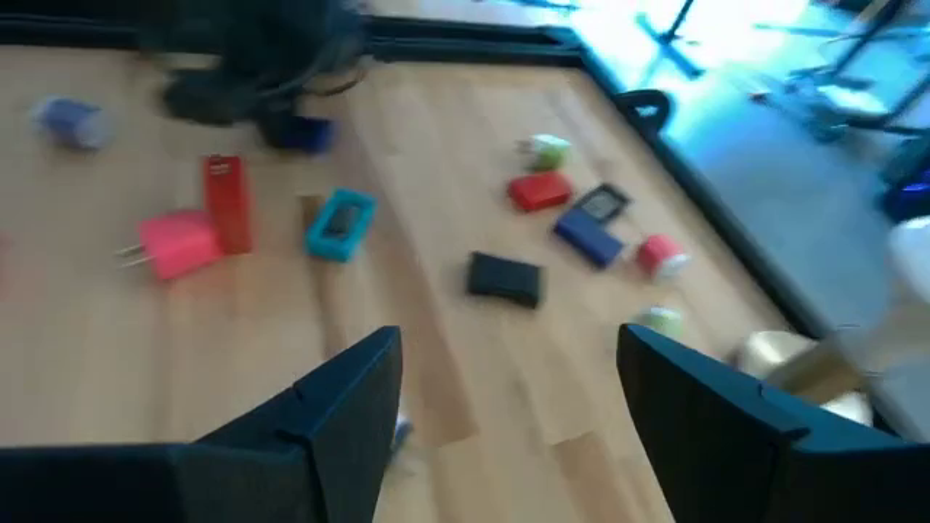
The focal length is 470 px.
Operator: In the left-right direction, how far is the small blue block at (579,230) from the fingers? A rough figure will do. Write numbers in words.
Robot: eight centimetres to the right
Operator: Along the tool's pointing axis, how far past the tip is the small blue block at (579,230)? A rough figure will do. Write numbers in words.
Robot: thirty-two centimetres
